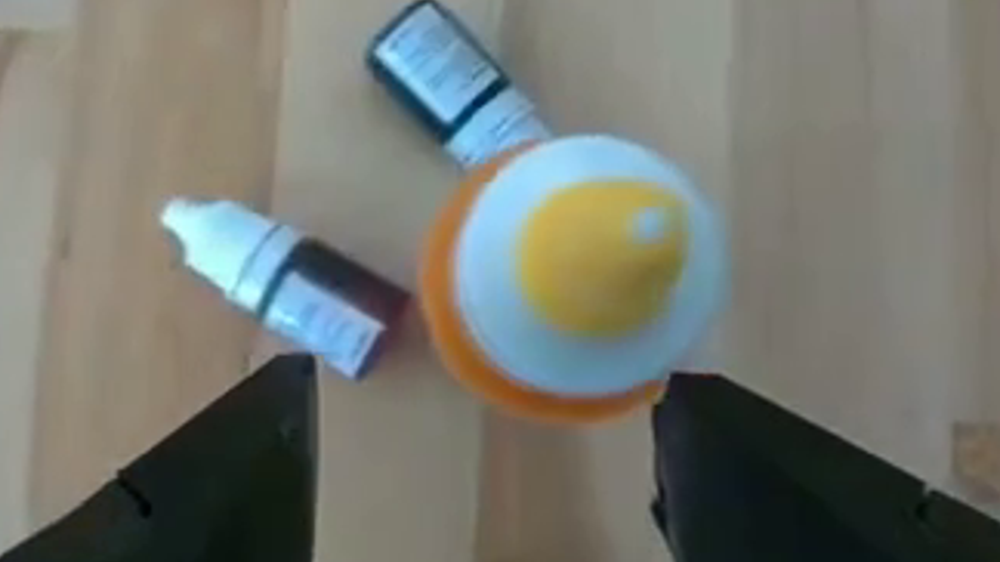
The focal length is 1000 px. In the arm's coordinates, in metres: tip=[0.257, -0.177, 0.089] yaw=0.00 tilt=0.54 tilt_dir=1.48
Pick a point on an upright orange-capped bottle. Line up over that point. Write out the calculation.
Upright orange-capped bottle: at (578, 273)
Where the gripper would land: (500, 403)
Gap right in the picture ≈ 0.006 m
Gap up in the picture ≈ 0.012 m
Picture right, in the arm's axes = (cos(yaw), sin(yaw)) = (cos(0.00), sin(0.00)) = (1.000, 0.000)
Picture up, in the arm's axes = (-sin(yaw), cos(yaw)) = (0.000, 1.000)
Move = gap right × picture right + gap up × picture up = 0.006 × (1.000, 0.000) + 0.012 × (0.000, 1.000) = (0.006, 0.012) m
New position = tip + move = (0.257, -0.177) + (0.006, 0.012) = (0.263, -0.165) m
Distance to move = √(0.006² + 0.012²) = 0.013 m
Lined up before the move (within 0.02 m)? 0.013 < 0.02, so yes
